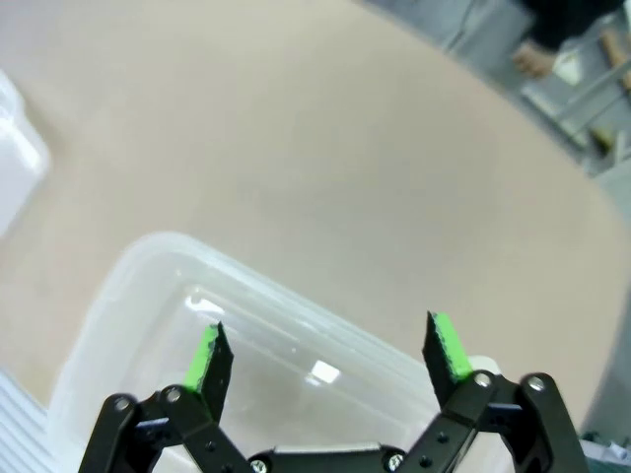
Say whether the surface at 380,88 sits closer to the lens than the surface at 554,34 does. Answer yes or no.
Yes
From the camera, how far is the surface at 209,310? No need to be exact.
~311 millimetres
how about the surface at 444,371, is it farther than 50 millimetres from the camera
Answer yes or no.
Yes
From this vantage point, how far off is the surface at 369,111? No need to be exact.
~371 millimetres
How far is the surface at 365,341 from where the picture was taken? No need to be exact.
~326 millimetres
How far apart are the surface at 444,371 and the surface at 380,88 in real space, point to point? No need to be exact.
~351 millimetres
What distance is the surface at 34,82 from the camera at? No need to be exact.
~319 millimetres
Judging from the image, how far is the surface at 34,82 from the surface at 209,310? No need to be exact.
~376 millimetres
